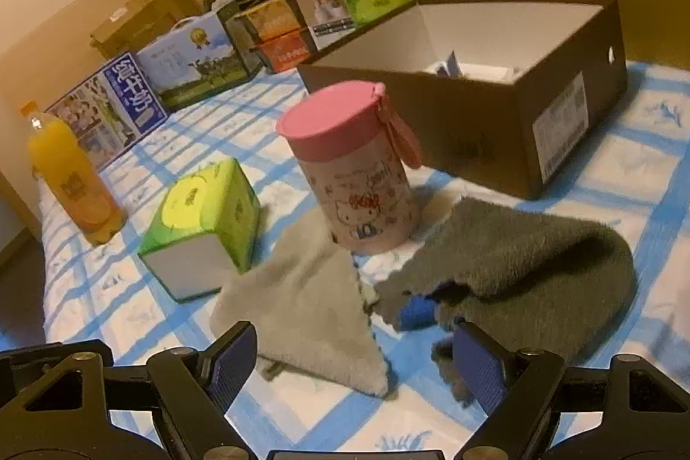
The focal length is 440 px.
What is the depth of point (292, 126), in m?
0.364
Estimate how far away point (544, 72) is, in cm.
33.4
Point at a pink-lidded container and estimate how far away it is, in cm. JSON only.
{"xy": [351, 144], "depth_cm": 34.8}
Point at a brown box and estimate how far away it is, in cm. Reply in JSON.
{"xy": [164, 0], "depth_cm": 149.0}
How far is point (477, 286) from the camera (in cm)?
27.2
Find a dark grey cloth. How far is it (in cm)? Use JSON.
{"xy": [541, 280], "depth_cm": 27.7}
